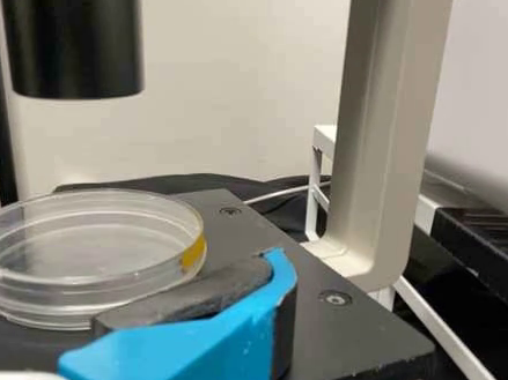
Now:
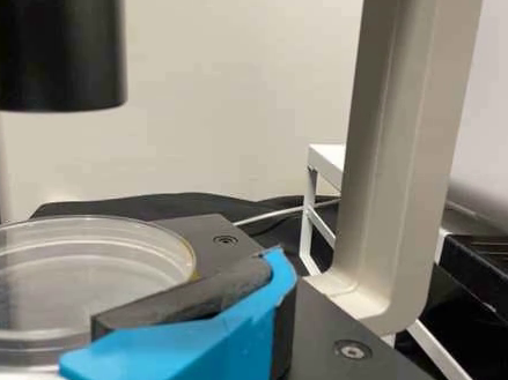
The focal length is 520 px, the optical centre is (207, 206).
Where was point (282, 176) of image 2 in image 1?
[289, 157]
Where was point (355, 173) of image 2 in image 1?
[344, 153]
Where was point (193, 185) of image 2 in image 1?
[203, 166]
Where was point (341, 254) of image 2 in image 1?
[333, 223]
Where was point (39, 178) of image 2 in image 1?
[55, 161]
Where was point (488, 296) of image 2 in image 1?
[471, 262]
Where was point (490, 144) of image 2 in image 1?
[477, 123]
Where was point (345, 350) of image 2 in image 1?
[329, 298]
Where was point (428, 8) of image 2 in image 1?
[404, 3]
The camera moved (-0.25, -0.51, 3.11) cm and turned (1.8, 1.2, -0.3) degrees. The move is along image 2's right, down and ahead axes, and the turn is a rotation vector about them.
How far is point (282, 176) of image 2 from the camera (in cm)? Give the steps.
Same point in image 1: (289, 157)
Lens distortion: small
With the camera's turn undone = (289, 157) rotated by (-1.8, -1.2, 0.3) degrees = (278, 174)
Parallax in x = 278 - 282 = -4 px, too small to triangulate
Depth: about 102.3 cm
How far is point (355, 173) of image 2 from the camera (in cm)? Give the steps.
Same point in image 1: (344, 153)
Lens distortion: small
With the camera's turn undone = (344, 153) rotated by (-1.8, -1.2, 0.3) degrees = (332, 170)
Parallax in x = 332 - 355 = -23 px
Pixels from centre = 332 - 207 = 125 px
Depth = (focal length * move right - pixels from centre * move ahead) / parallax = (520 * (-0.25) - 125 * 3.11) / (-23) = (-130 - 388.75) / (-23) = -518.75 / (-23) = 22.6 cm
